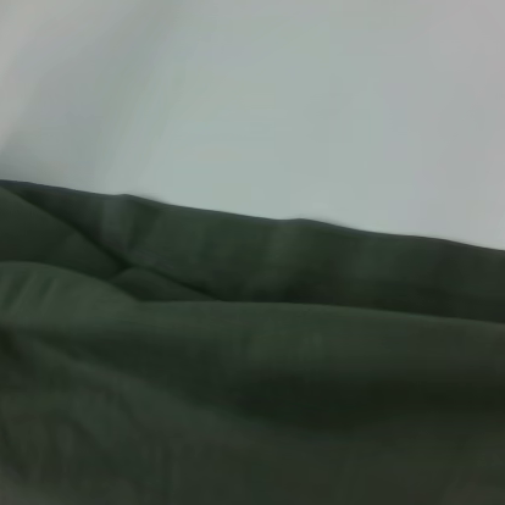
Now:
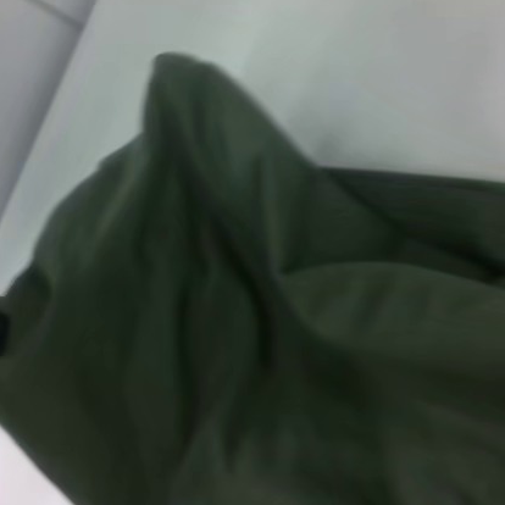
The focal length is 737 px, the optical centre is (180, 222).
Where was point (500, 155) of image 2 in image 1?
[140, 183]
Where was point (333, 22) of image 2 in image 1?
[50, 80]
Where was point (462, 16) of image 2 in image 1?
[131, 84]
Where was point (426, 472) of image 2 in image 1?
[62, 414]
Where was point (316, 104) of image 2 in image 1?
[30, 142]
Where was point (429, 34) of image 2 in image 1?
[110, 95]
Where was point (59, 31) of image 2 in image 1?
out of view
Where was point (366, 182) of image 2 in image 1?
[53, 201]
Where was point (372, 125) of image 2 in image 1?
[65, 160]
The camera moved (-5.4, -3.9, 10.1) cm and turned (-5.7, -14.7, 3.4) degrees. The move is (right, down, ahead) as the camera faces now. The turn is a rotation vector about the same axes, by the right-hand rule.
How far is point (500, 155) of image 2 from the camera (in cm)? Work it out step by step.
Match in image 1: (140, 183)
Lens distortion: small
With the camera's turn undone = (140, 183) rotated by (5.7, 14.7, -3.4) degrees = (327, 104)
Parallax in x = 327 - 500 = -173 px
Pixels from centre = 327 - 180 = 147 px
Depth = (focal length × move right - pixels from centre × move ahead) / parallax = (737 × (-5.4) - 147 × 10.1) / (-173) = (-3979.8 - 1484.7) / (-173) = -5464.5 / (-173) = 31.6 cm
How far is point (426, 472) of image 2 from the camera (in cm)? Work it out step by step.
Match in image 1: (62, 414)
Lens distortion: small
With the camera's turn undone = (62, 414) rotated by (5.7, 14.7, -3.4) degrees = (262, 337)
Parallax in x = 262 - 426 = -164 px
Pixels from centre = 262 - 180 = 82 px
Depth = (focal length × move right - pixels from centre × move ahead) / parallax = (737 × (-5.4) - 82 × 10.1) / (-164) = (-3979.8 - 828.2) / (-164) = -4808 / (-164) = 29.3 cm
